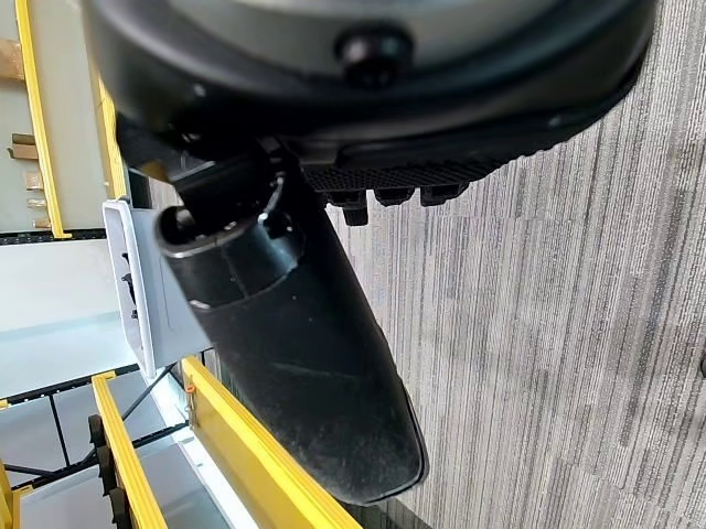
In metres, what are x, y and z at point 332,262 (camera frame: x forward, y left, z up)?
(0.071, 0.004, 0.003)

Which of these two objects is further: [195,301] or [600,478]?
[600,478]

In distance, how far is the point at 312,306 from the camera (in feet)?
0.220

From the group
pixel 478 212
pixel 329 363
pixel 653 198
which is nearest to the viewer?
pixel 329 363

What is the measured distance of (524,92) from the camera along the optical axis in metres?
0.046

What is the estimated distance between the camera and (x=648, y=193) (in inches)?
18.46

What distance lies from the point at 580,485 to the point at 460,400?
24.7 centimetres

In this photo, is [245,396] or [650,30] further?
[245,396]

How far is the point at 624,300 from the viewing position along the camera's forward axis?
505 mm

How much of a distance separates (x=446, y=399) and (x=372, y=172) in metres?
0.804

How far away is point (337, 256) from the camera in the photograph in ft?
0.239

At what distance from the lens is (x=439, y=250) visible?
2.446ft

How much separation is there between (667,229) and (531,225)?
0.593ft

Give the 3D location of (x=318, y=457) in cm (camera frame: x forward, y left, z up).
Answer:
(8.2, 0.8, -4.5)

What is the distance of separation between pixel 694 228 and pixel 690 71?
0.204m

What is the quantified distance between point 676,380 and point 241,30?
67.0 centimetres

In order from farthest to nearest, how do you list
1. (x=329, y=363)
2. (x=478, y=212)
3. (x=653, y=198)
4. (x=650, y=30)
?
(x=478, y=212)
(x=653, y=198)
(x=329, y=363)
(x=650, y=30)

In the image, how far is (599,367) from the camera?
0.541 m

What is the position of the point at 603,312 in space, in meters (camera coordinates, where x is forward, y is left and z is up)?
(0.527, -0.402, -0.057)

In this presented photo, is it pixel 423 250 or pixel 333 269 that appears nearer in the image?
pixel 333 269

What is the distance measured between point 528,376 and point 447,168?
67.5 centimetres

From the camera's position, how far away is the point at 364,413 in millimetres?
79

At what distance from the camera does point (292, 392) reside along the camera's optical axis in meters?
0.073
